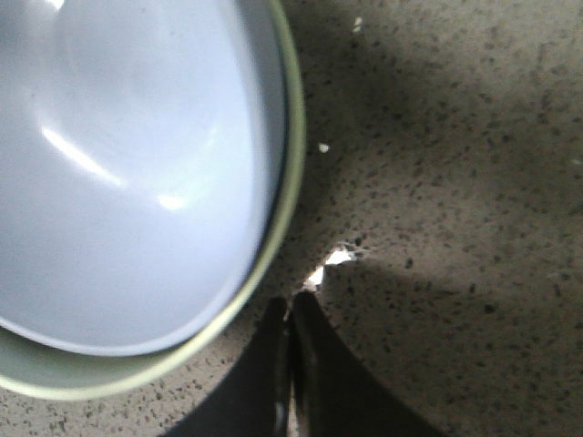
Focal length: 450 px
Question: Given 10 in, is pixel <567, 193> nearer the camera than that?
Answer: yes

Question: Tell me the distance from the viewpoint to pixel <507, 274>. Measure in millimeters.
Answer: 136 mm

